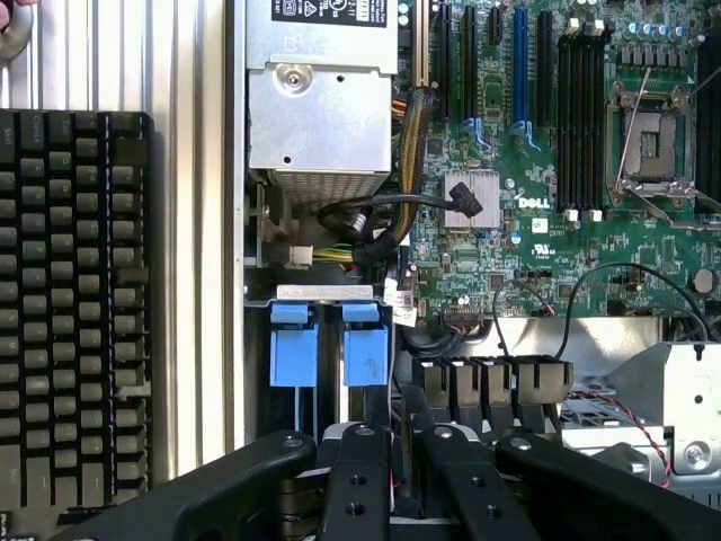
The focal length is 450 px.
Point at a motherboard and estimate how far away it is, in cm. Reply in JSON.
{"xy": [589, 174], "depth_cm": 36.1}
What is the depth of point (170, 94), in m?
0.348
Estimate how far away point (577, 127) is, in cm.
35.9
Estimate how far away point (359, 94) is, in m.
0.195
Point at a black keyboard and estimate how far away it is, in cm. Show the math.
Pixel: (73, 168)
Opposite edges: (76, 113), (76, 507)
Size in pixels = 507 - 113 = 394 px
True size ≈ 28.2 cm
Depth = focal length × true size / size in pixels = 450 × 28.2 / 394 = 32.2 cm
